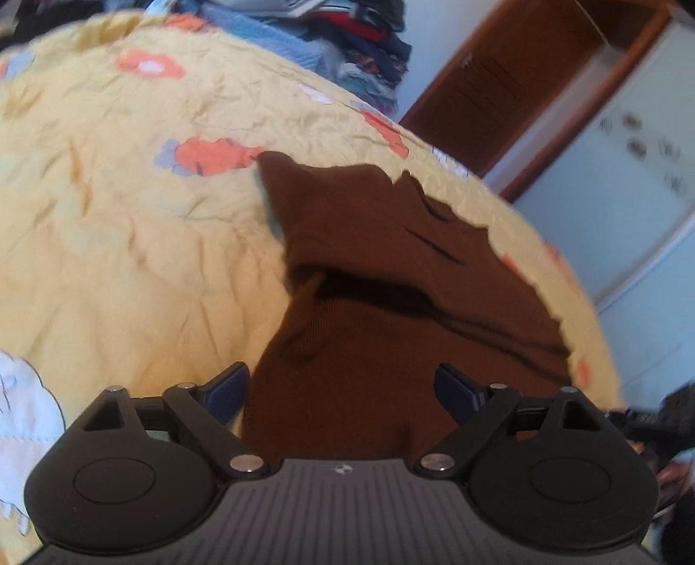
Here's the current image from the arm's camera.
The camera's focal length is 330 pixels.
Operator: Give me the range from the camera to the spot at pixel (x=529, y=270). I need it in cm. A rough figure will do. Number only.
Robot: 51
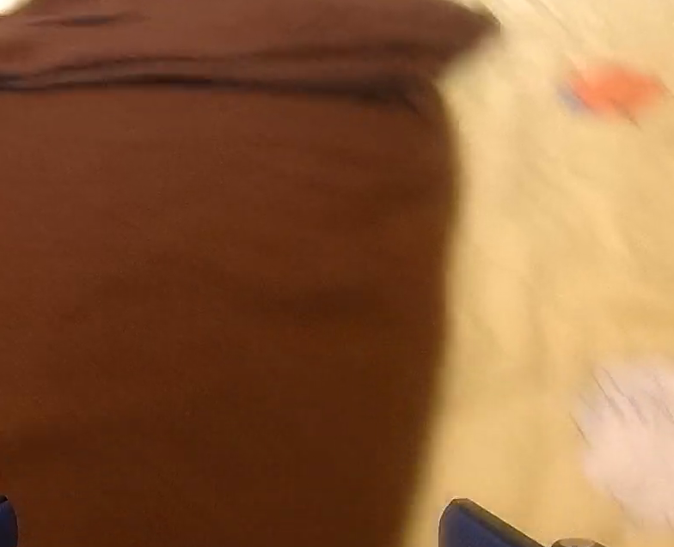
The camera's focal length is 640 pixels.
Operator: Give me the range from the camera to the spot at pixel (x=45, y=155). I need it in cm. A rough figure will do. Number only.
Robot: 30
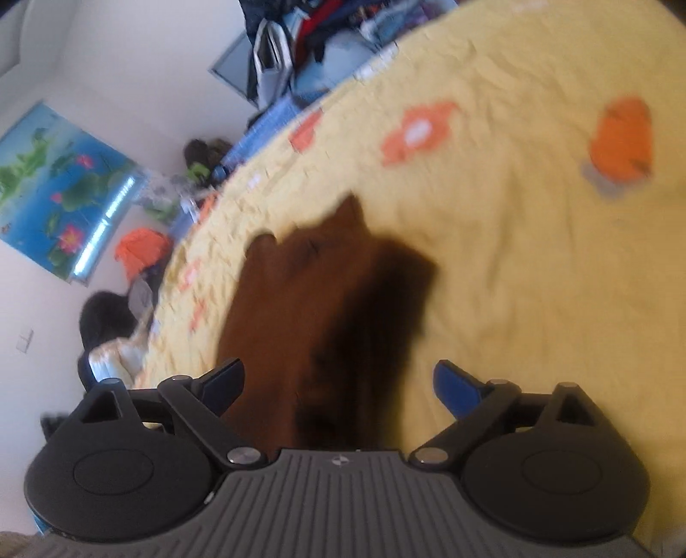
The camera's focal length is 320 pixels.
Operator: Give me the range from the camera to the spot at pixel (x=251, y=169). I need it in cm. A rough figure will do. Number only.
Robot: 71
